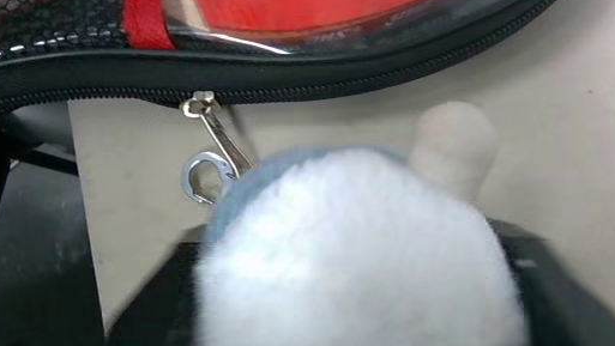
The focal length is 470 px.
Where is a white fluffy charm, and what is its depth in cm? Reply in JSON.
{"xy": [361, 321], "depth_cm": 6.3}
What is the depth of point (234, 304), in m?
0.07
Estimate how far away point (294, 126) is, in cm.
15.0
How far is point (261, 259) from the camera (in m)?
0.07
